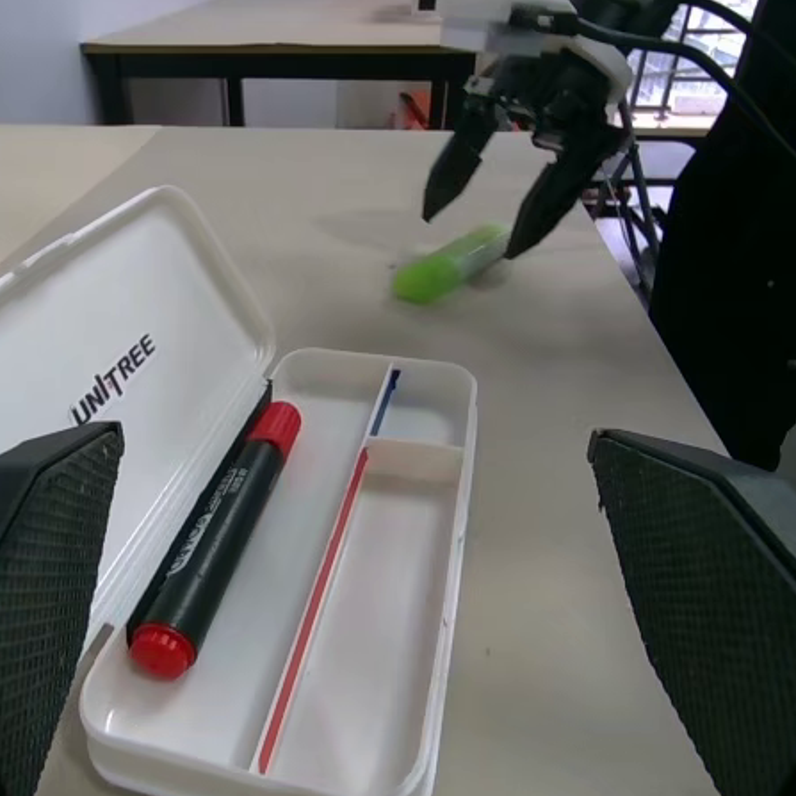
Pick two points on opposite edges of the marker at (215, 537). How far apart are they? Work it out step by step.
Actual span ~ 1.7 cm
Endpoints: (194, 527), (242, 549)
Apparent span = sqrt((242 - 194)**2 + (549 - 527)**2) = 53 px
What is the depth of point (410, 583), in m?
0.224
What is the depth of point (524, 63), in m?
0.340
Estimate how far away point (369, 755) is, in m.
0.177
